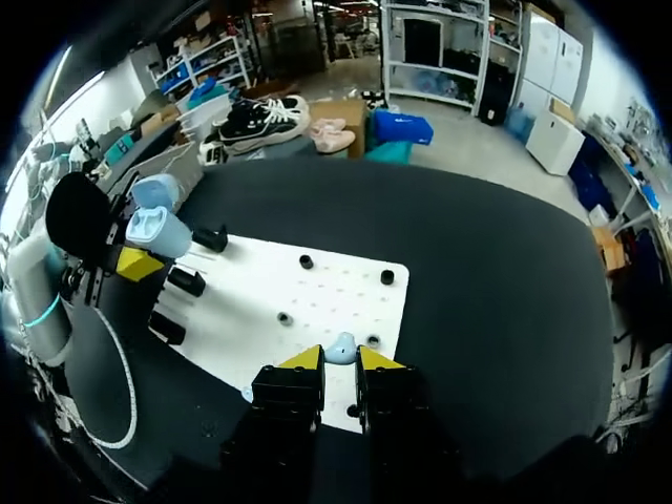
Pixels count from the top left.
pixel [446, 370] camera depth:
16.3 centimeters
pixel [480, 266] camera depth:
20.8 centimeters
pixel [461, 413] camera depth:
14.0 centimeters
pixel [463, 159] camera depth:
148.9 centimeters
pixel [228, 354] camera depth:
18.3 centimeters
pixel [458, 138] camera depth:
167.0 centimeters
estimated depth of pixel [382, 234]:
24.2 centimeters
